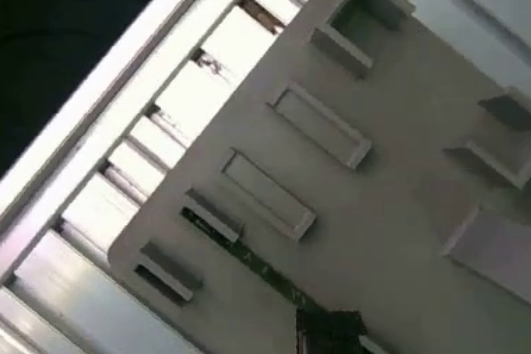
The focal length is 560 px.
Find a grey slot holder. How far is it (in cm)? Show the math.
Location: (292, 105)
Edges: (279, 92), (363, 158)
Size in the image = √((363 − 279)² + (158 − 92)²) = 107 px
True size ≈ 5.5 cm
Depth = focal length × true size / size in the image = 560 × 5.5 / 107 = 28.8 cm
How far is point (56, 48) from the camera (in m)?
1.115
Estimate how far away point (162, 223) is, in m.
0.295
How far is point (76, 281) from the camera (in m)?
0.300
